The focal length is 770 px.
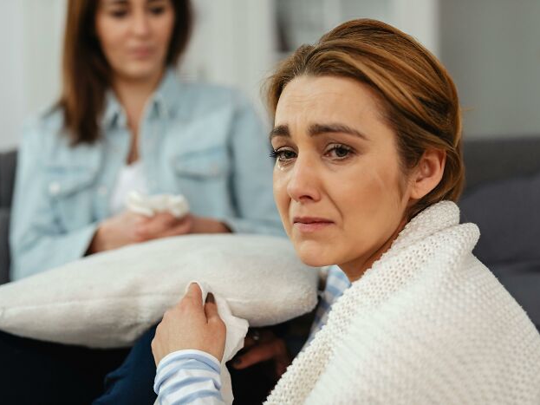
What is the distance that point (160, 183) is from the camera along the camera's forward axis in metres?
2.04

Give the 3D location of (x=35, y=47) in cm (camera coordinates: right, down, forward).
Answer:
(-101, -67, 332)

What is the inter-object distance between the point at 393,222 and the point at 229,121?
109 cm

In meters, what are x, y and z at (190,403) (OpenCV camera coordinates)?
(-0.10, 0.25, 0.96)

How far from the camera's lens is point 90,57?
2.13 m

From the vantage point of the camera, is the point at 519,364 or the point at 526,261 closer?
the point at 519,364

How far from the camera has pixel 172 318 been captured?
1.11 m

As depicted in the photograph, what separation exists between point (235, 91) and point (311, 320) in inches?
33.7

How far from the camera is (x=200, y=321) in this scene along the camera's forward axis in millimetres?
1090

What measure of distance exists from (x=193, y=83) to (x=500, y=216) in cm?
91

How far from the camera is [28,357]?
1294 mm

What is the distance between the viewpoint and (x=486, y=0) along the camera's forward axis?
4.36 metres

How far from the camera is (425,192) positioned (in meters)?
1.06

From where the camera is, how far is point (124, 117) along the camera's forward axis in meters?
2.09

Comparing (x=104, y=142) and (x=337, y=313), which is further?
(x=104, y=142)

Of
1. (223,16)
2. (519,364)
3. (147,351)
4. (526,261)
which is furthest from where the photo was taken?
(223,16)

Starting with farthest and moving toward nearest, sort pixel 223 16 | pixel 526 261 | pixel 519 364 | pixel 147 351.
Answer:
pixel 223 16
pixel 526 261
pixel 147 351
pixel 519 364

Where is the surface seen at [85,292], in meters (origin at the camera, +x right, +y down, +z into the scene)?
(-0.30, 0.15, 1.24)

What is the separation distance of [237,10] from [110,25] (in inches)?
58.8

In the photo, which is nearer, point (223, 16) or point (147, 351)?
point (147, 351)

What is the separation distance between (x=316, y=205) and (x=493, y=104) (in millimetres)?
3667

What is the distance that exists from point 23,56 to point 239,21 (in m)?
0.96

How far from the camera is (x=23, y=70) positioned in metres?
3.36
